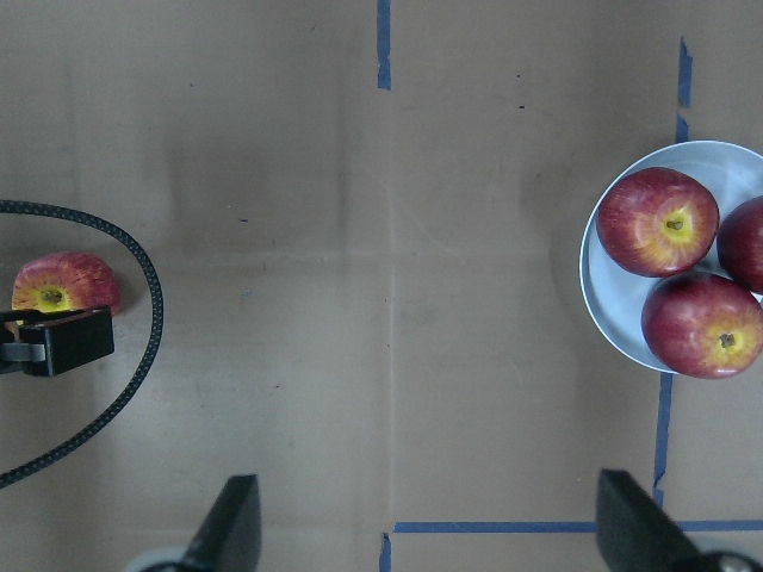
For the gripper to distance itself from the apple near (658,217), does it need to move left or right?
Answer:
left
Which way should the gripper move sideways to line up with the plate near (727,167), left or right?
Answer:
right
